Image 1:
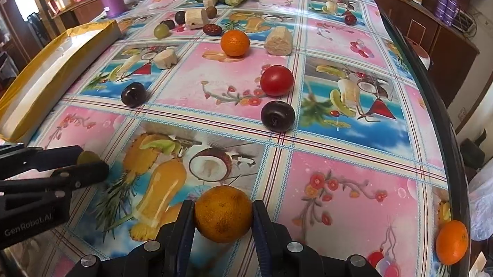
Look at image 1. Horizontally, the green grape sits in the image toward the left.
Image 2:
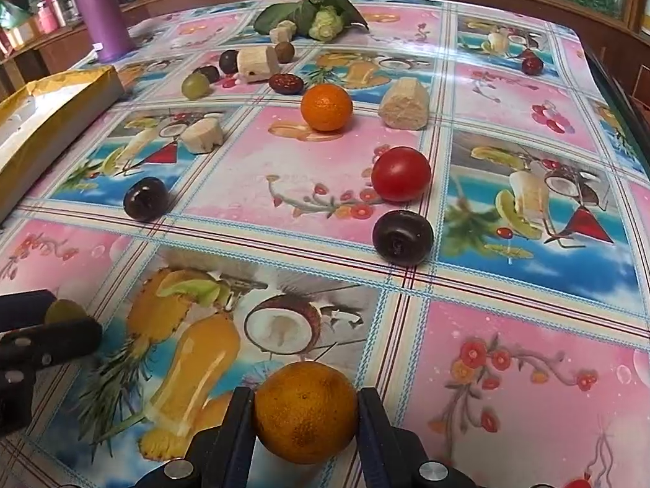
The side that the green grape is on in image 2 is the left.
